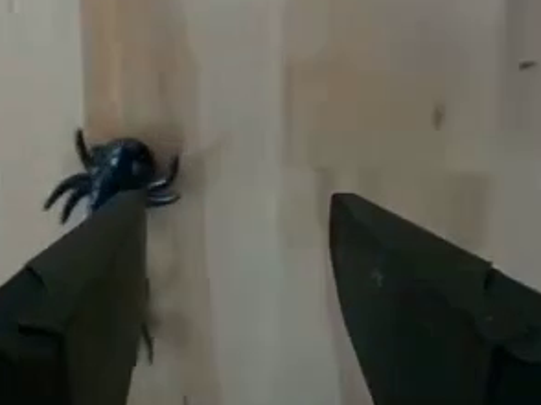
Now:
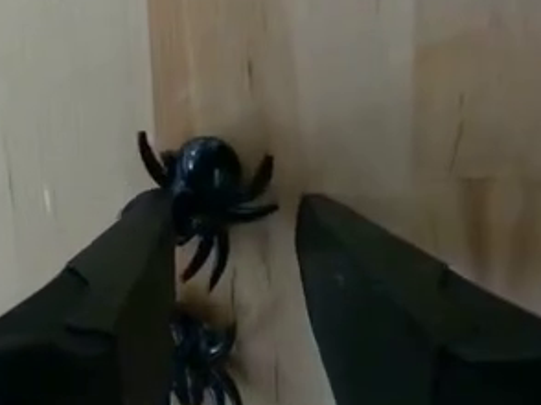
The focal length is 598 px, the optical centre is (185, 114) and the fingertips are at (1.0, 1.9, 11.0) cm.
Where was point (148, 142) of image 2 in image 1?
[83, 139]
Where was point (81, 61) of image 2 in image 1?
[27, 69]
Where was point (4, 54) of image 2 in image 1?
out of view
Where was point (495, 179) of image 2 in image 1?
[341, 169]
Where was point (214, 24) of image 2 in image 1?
[134, 44]
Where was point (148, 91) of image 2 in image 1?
[80, 95]
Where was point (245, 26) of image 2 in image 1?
[158, 46]
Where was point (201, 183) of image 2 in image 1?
[123, 174]
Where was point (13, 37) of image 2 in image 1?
out of view
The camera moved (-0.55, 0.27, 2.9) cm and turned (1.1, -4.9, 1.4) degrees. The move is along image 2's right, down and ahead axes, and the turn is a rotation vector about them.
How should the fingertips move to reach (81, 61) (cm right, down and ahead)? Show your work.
In image 1: (27, 69)
Lens distortion: small
With the camera's turn undone = (27, 69) rotated by (-1.1, 4.9, -1.4) degrees = (80, 84)
Parallax in y = 84 − 61 = 23 px
Pixels from centre = 84 − 114 = -30 px
Depth = (focal length × move down − pixels from centre × move ahead) ÷ parallax = (598 × 0.27 − (-30) × 2.9) ÷ 23 = (161.46 − (-87)) ÷ 23 = 248.46 ÷ 23 = 10.8 cm
Right of the camera = (x − centre x) × depth ÷ focal length = (81 − 185) × 10.8 ÷ 598 = -1.9 cm
Down from the camera = (y − centre y) × depth ÷ focal length = (61 − 114) × 10.8 ÷ 598 = -1.0 cm
From the fingertips = (right, down, depth) − fingertips = (-1.9, -1.0, 10.8) − (1.0, 1.9, 11.0) = (-2.9, -2.9, -0.2) cm
Between the fingers? no
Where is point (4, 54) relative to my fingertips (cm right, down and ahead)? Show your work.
In image 1: out of view, so can't triangulate
Estimated depth ≈ 11.8 cm
Right of the camera = (x − centre x) × depth ÷ focal length = (4 − 185) × 11.8 ÷ 598 = -3.6 cm
Down from the camera = (y − centre y) × depth ÷ focal length = (54 − 114) × 11.8 ÷ 598 = -1.2 cm
From the fingertips = (right, down, depth) − fingertips = (-3.6, -1.2, 11.8) − (1.0, 1.9, 11.0) = (-4.6, -3.1, 0.8) cm
Between the fingers? no
